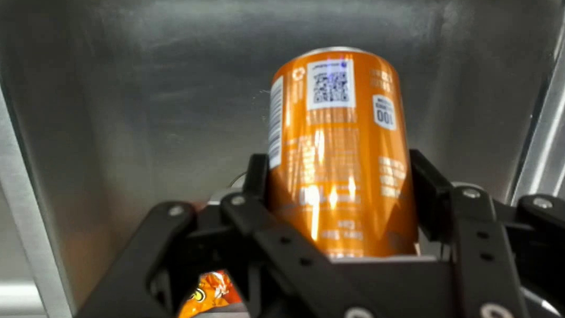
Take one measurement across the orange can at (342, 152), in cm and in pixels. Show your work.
Physical span ≈ 5.2 cm
Opposite edges: (269, 159), (407, 147)
Apparent span = √((407 − 269)² + (159 − 147)²) = 139 px
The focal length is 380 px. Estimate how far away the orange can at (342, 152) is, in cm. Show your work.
Distance from the camera = focal length × physical span / apparent span = 380 × 5.2 / 139 = 14.2 cm
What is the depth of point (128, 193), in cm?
42.0
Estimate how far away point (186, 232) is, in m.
0.111
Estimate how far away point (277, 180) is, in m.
0.143
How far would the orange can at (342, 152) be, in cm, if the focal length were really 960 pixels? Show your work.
Distance from the camera = focal length × physical span / apparent span = 960 × 5.2 / 139 = 35.9 cm
